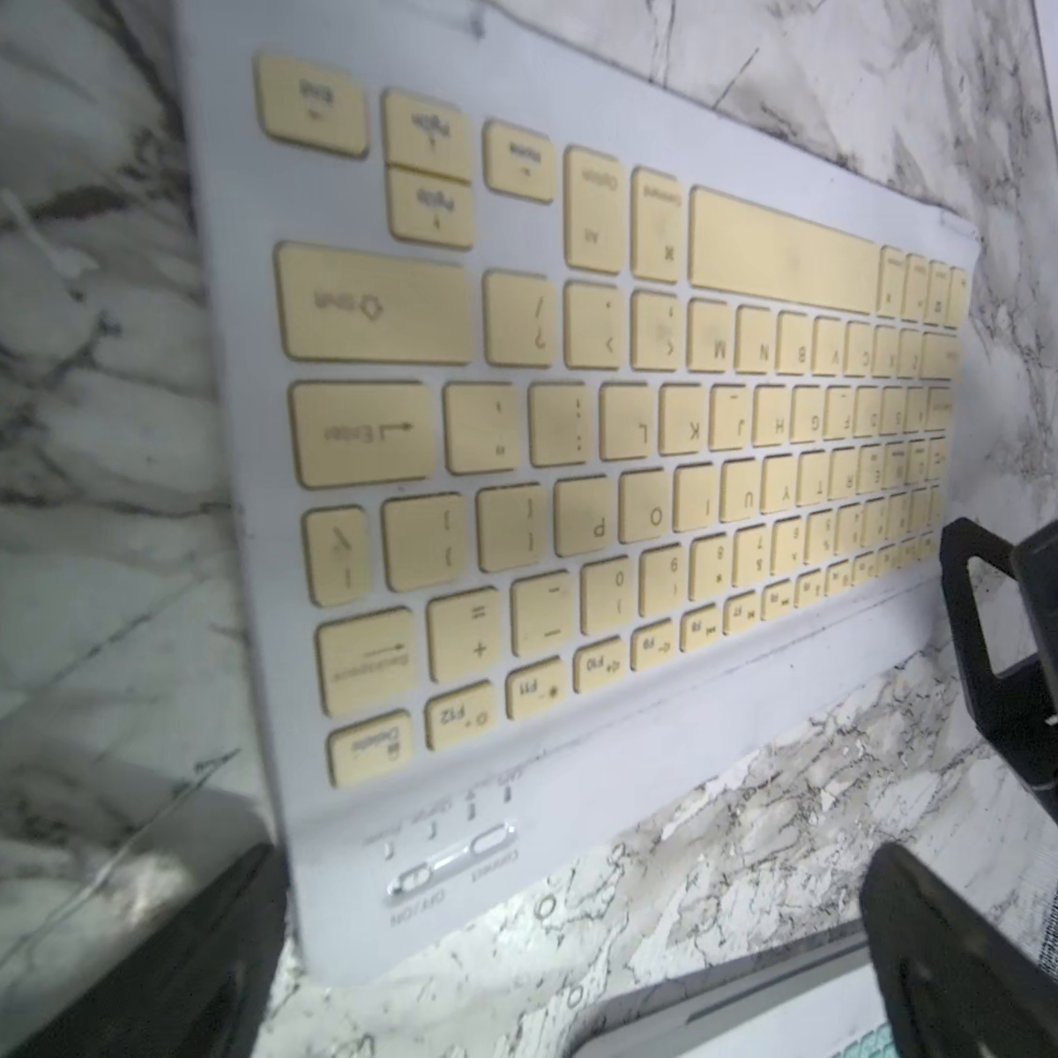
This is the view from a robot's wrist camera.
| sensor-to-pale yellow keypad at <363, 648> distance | 9.5cm |
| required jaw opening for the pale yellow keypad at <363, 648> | 1.5cm |
